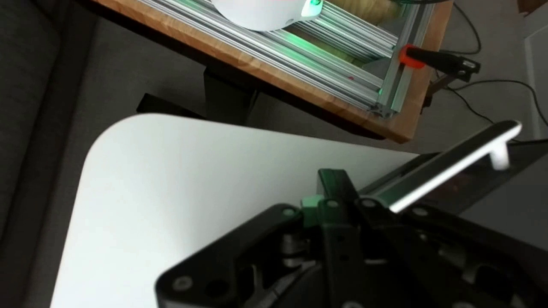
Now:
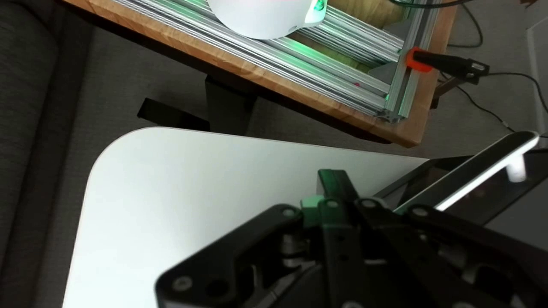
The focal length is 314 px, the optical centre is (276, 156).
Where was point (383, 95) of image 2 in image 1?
[377, 89]
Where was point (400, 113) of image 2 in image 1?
[392, 107]
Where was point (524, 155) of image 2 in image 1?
[507, 143]
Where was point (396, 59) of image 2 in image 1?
[390, 55]
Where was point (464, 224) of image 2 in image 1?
on the gripper
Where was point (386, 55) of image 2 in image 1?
[380, 51]
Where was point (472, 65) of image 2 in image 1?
[464, 62]
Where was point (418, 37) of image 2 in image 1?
[412, 34]
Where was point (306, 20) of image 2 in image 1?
[303, 14]
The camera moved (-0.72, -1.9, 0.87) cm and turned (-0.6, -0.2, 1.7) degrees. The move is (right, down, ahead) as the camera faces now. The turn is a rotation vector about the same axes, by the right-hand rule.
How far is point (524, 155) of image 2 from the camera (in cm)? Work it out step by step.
In image 1: (507, 143)
Lens distortion: small
With the camera's turn undone = (507, 143) rotated by (0.6, 0.2, -1.7) degrees = (508, 133)
Disparity in y = 133 - 155 = -22 px
Pixels from centre = 133 - 156 = -23 px
Depth = (focal length * move down - pixels from centre * move ahead) / disparity = (314 * (-1.9) - (-23) * 0.87) / (-22) = (-596.6 - (-20.01)) / (-22) = -576.59 / (-22) = 26.2 cm
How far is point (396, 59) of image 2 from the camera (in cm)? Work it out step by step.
In image 1: (390, 55)
Lens distortion: small
With the camera's turn undone = (390, 55) rotated by (0.6, 0.2, -1.7) degrees = (389, 48)
Disparity in y = 48 - 59 = -11 px
Pixels from centre = 48 - 156 = -108 px
Depth = (focal length * move down - pixels from centre * move ahead) / disparity = (314 * (-1.9) - (-108) * 0.87) / (-11) = (-596.6 - (-93.96)) / (-11) = -502.64 / (-11) = 45.7 cm
